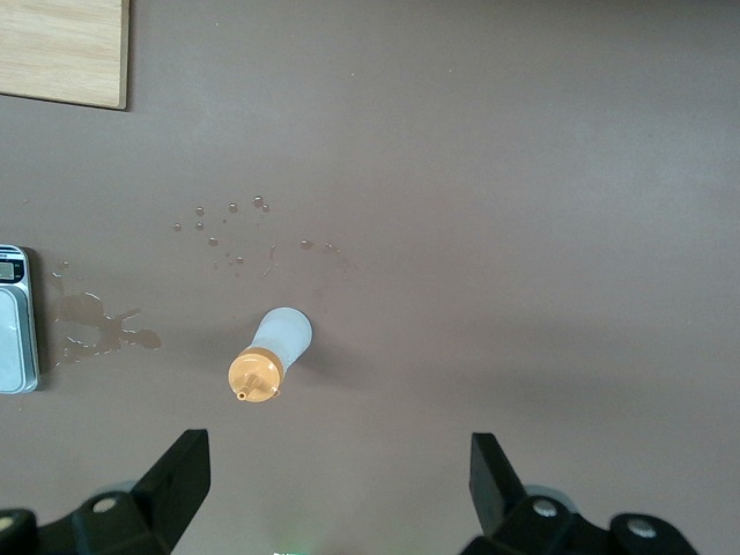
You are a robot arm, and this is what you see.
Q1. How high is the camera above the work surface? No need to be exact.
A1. about 59 centimetres

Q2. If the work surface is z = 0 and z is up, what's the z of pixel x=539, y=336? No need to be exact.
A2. about 0 centimetres

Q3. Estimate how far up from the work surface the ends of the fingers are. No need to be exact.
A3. about 44 centimetres

